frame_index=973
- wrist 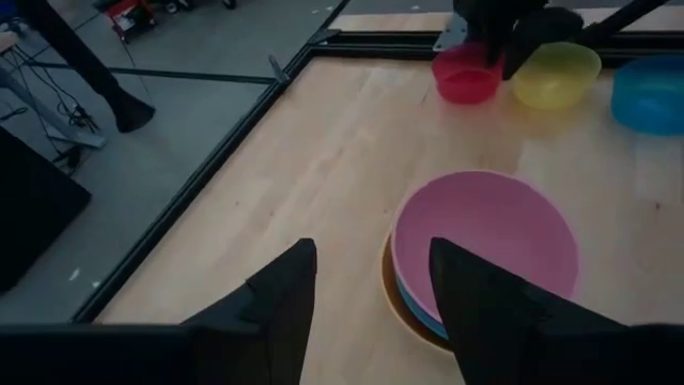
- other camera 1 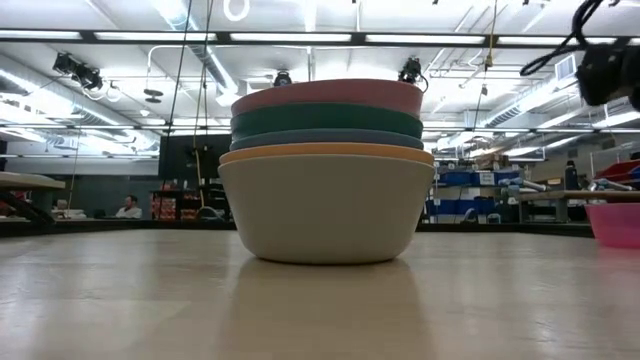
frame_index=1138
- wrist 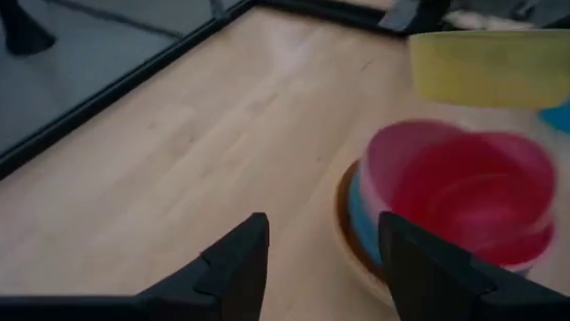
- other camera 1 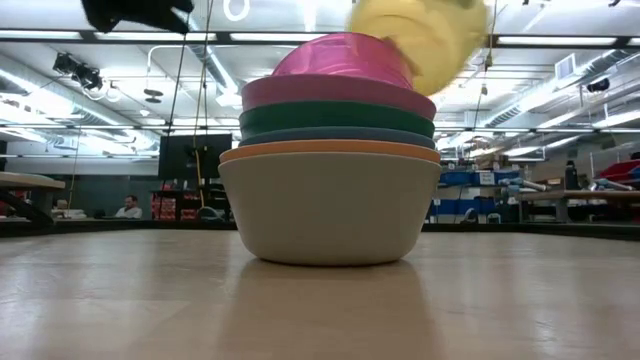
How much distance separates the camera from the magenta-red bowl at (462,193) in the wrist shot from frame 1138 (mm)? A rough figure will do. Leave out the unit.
300

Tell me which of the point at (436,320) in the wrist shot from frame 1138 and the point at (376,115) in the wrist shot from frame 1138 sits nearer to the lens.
point at (436,320) in the wrist shot from frame 1138

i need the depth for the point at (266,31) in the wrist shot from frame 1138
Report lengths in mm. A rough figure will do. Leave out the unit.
670

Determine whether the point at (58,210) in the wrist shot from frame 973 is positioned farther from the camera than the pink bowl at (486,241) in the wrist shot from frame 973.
Yes

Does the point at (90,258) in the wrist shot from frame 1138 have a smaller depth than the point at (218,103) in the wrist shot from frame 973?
Yes

